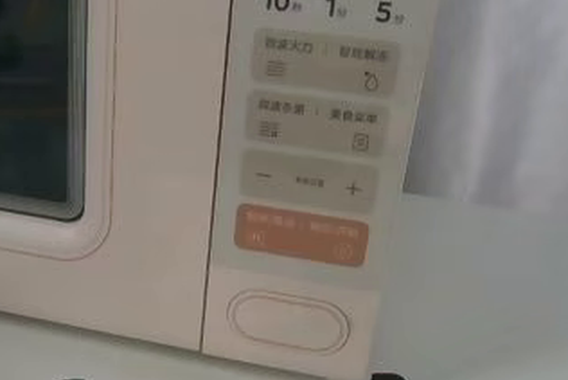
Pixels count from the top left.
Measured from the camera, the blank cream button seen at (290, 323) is 13 in away.
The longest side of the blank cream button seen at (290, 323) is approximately 2 in.
